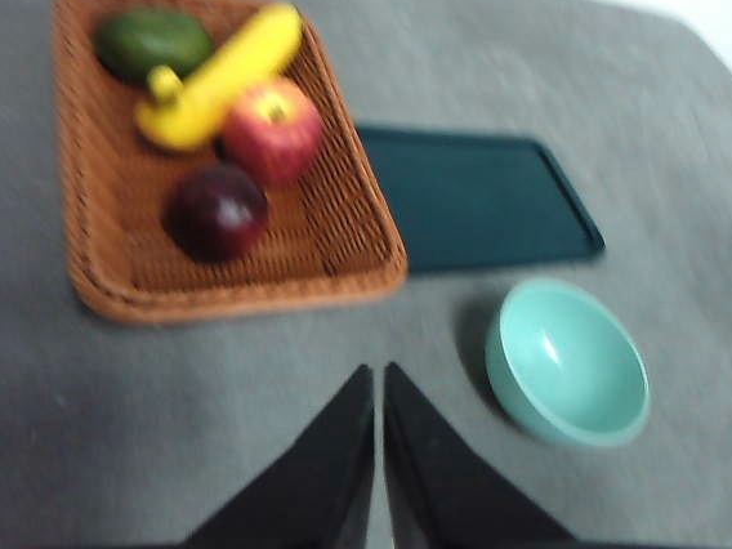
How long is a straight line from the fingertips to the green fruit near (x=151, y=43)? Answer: 37.8 centimeters.
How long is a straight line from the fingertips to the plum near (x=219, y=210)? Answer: 24.7 centimeters.
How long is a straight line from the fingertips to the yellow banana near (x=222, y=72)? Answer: 35.7 centimeters.
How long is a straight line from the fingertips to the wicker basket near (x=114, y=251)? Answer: 26.5 centimeters.
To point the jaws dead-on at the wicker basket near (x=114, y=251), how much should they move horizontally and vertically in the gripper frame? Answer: 15.4 centimeters to the left / 5.3 centimeters down.
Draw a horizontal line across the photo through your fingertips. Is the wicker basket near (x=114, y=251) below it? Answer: No.
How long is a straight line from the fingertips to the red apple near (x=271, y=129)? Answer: 29.5 centimeters.
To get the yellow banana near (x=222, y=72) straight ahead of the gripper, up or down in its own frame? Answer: Up.
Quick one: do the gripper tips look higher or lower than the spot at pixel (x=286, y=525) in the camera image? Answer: Higher.
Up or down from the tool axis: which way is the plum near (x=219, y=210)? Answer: Down.
